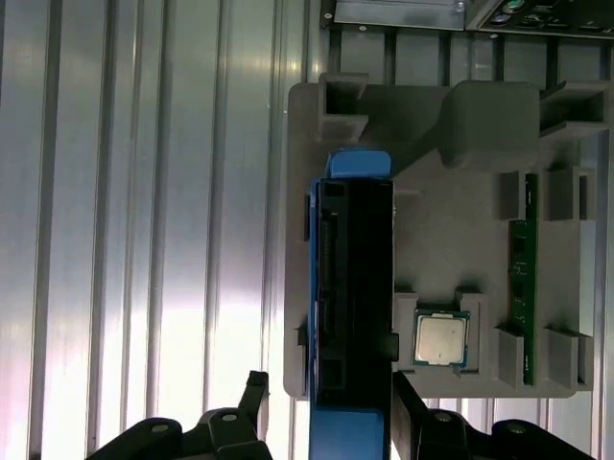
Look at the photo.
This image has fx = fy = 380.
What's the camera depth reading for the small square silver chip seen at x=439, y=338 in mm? 248
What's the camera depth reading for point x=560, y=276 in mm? 264
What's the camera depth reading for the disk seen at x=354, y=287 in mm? 111
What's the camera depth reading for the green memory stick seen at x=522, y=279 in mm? 247
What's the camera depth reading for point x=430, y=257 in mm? 262
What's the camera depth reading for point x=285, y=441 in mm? 266
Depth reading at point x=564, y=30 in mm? 257
